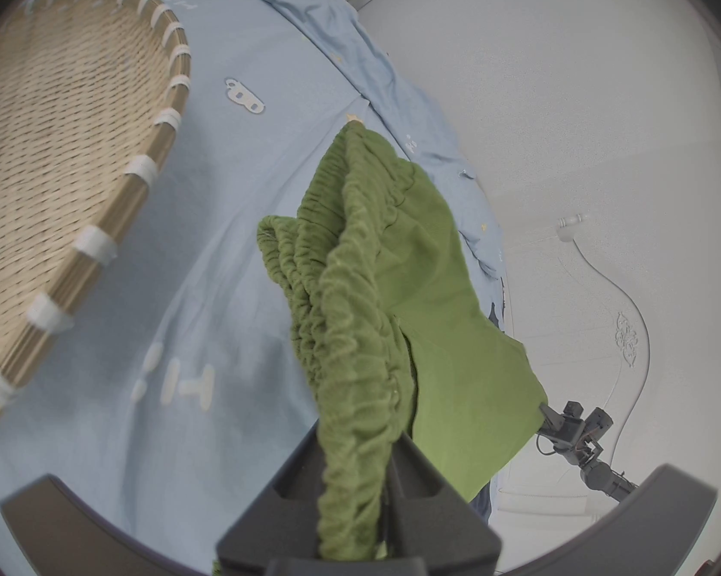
The distance between the lens and the spot at (542, 185) is 49.0 inches.
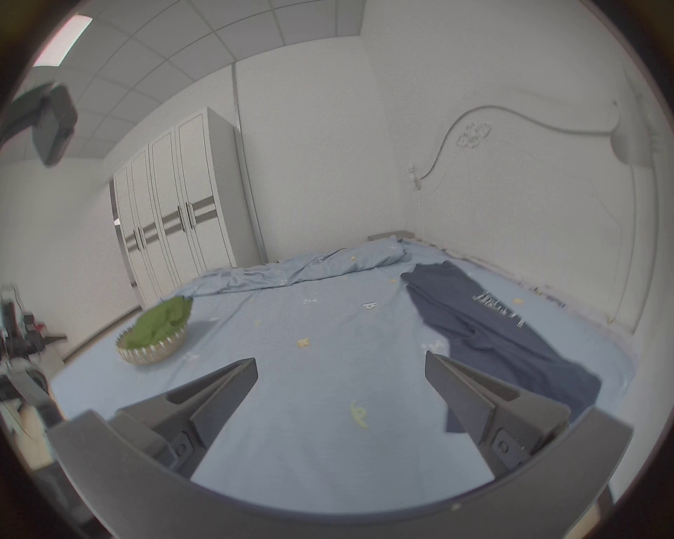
The distance between the lens and the spot at (392, 112) is 51.0 inches.
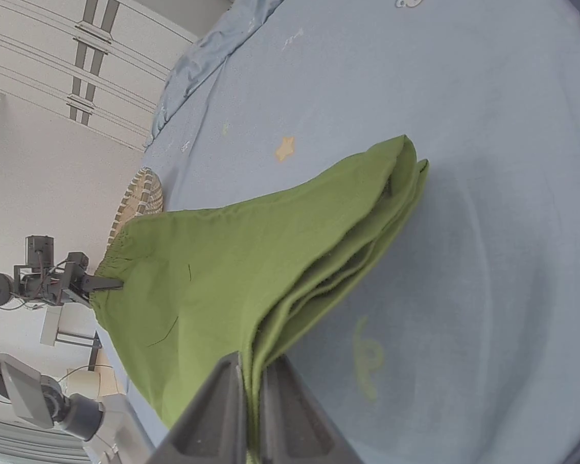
The distance between the lens and the spot at (308, 67) is 12.9 inches.
